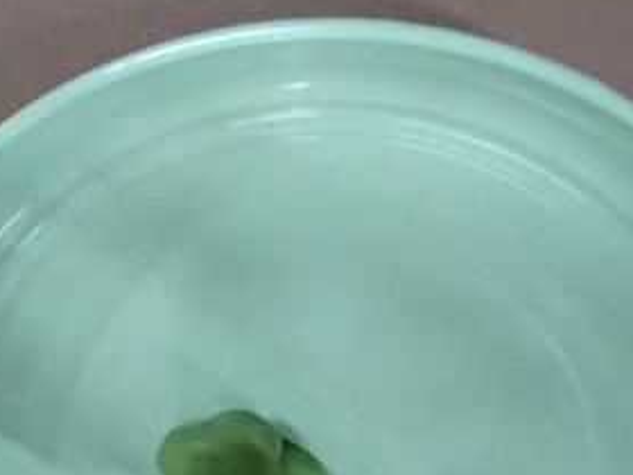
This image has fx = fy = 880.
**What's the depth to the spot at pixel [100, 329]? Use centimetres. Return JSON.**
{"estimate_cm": 18.1}

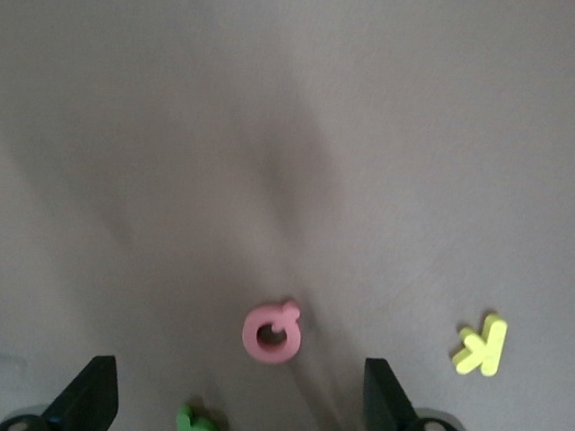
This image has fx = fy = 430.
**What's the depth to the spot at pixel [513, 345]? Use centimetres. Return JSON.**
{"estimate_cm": 24.1}

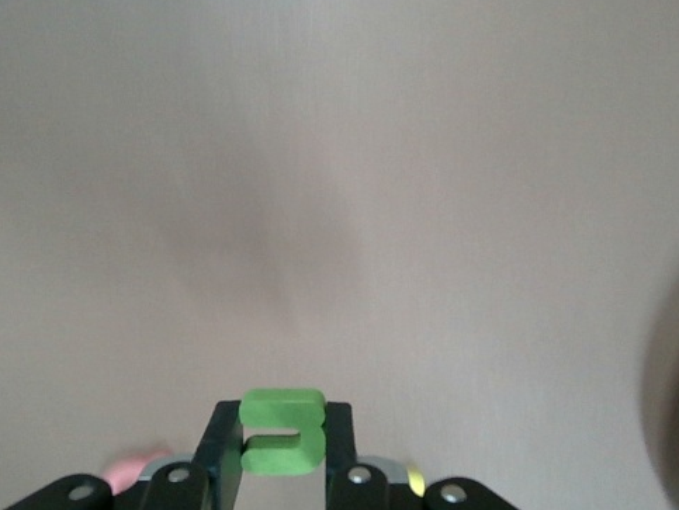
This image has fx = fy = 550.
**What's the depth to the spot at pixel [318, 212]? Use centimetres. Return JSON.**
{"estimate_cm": 23.4}

